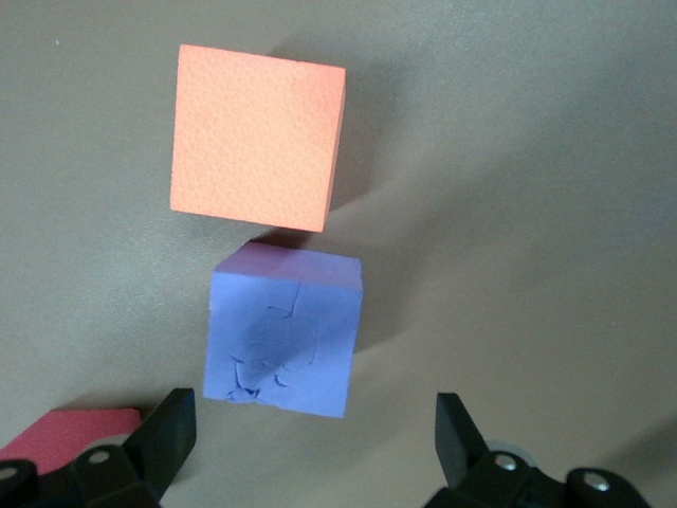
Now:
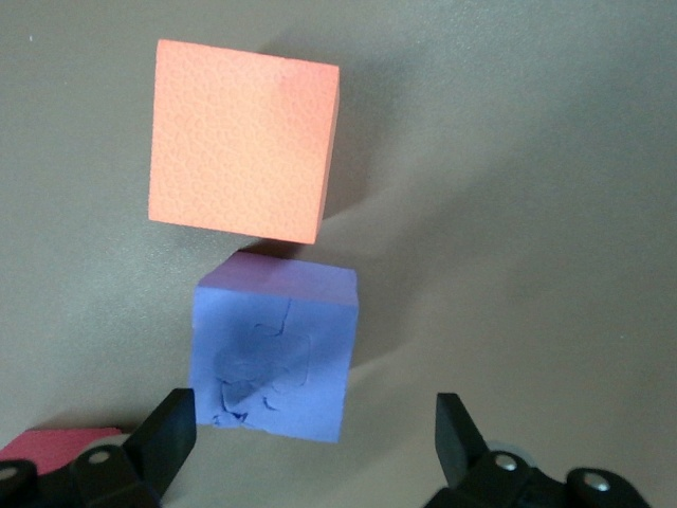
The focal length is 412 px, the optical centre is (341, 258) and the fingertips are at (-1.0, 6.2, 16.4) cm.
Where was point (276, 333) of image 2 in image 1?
[286, 315]
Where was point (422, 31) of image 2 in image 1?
[423, 33]
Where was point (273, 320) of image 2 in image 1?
[284, 303]
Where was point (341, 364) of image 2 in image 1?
[346, 344]
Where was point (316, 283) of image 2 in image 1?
[323, 270]
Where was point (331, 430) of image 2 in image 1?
[337, 406]
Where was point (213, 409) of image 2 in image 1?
[228, 385]
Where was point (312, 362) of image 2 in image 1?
[320, 342]
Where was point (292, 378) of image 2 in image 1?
[301, 357]
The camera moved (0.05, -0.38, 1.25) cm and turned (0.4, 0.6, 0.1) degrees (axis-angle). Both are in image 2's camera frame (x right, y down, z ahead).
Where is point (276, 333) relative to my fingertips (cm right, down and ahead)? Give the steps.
Match in image 1: (286, 315)
Lens distortion: small
Without the rotation = (286, 315) rotated by (-0.4, -0.6, -0.1) degrees = (282, 318)
Shift in y = 318 - 333 = -15 px
Pixels from centre = 318 - 258 = 60 px
Depth = (focal length * move down - pixels from centre * move ahead) / shift = (412 * (-0.38) - 60 * 1.25) / (-15) = (-156.56 - 75) / (-15) = -231.56 / (-15) = 15.4 cm
Right of the camera = (x - centre x) * depth / focal length = (276 - 341) * 15.4 / 412 = -2.4 cm
Down from the camera = (y - centre y) * depth / focal length = (333 - 258) * 15.4 / 412 = 2.8 cm
From the fingertips = (right, down, depth) - fingertips = (-2.4, 2.8, 15.4) - (-1.0, 6.2, 16.4) = (-1.4, -3.4, -1.0) cm
Between the fingers? no
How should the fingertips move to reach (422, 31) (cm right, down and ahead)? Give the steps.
Match in image 1: (423, 33)
Lens distortion: small
Without the rotation = (423, 33) rotated by (-0.4, -0.6, -0.1) degrees = (418, 37)
Shift in y = 37 - 31 = 6 px, too small to triangulate
Depth ~ 18.5 cm
Right of the camera = (x - centre x) * depth / focal length = (422 - 341) * 18.5 / 412 = 3.6 cm
Down from the camera = (y - centre y) * depth / focal length = (31 - 258) * 18.5 / 412 = -10.2 cm
From the fingertips = (right, down, depth) - fingertips = (3.6, -10.2, 18.5) - (-1.0, 6.2, 16.4) = (4.6, -16.4, 2.1) cm
Between the fingers? no
